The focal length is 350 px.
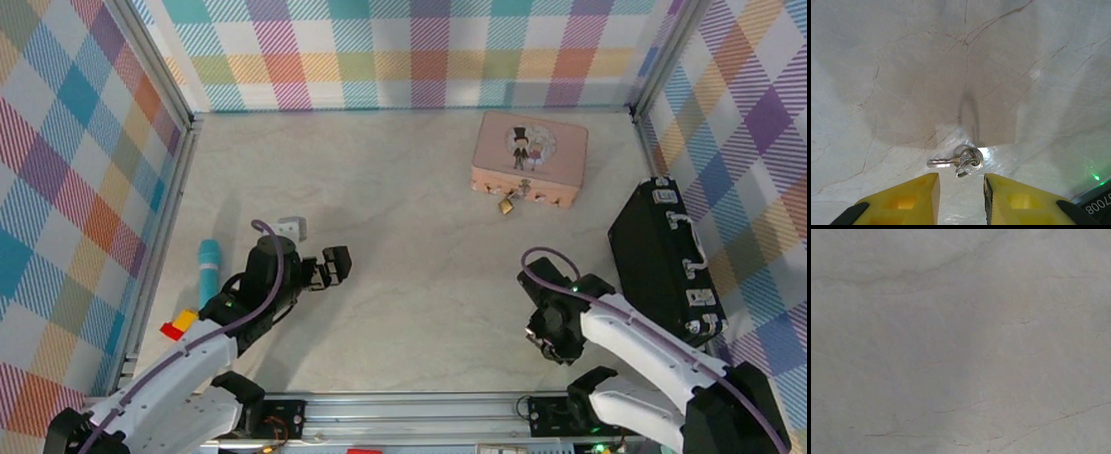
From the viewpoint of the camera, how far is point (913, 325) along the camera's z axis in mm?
249

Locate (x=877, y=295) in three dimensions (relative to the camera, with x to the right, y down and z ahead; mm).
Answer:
(-60, -32, 245)

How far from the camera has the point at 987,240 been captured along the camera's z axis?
313mm

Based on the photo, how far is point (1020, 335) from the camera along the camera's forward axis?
0.945 feet

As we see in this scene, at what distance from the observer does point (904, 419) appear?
22.2 centimetres

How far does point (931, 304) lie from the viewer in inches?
10.35

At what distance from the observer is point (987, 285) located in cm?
29.3

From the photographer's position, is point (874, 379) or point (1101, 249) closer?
point (874, 379)

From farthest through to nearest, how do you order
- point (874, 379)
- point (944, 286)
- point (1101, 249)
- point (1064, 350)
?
point (1101, 249)
point (1064, 350)
point (944, 286)
point (874, 379)

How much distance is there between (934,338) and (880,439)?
0.08 m

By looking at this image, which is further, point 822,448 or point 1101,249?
point 1101,249

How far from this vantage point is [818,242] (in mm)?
241

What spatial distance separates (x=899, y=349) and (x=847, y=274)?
0.214 feet

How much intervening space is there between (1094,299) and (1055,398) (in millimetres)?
119

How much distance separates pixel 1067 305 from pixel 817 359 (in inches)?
8.69

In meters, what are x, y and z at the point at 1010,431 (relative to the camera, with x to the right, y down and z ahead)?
(0.035, 0.063, 0.253)

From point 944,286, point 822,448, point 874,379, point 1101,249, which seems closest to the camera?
point 822,448

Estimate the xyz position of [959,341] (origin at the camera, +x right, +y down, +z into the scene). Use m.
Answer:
(-0.002, 0.000, 0.261)

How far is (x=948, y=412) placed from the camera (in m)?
0.24

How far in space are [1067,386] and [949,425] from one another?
11.0 cm

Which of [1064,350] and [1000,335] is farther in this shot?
[1064,350]

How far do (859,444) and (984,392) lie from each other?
3.68 inches

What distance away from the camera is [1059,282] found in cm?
33.2
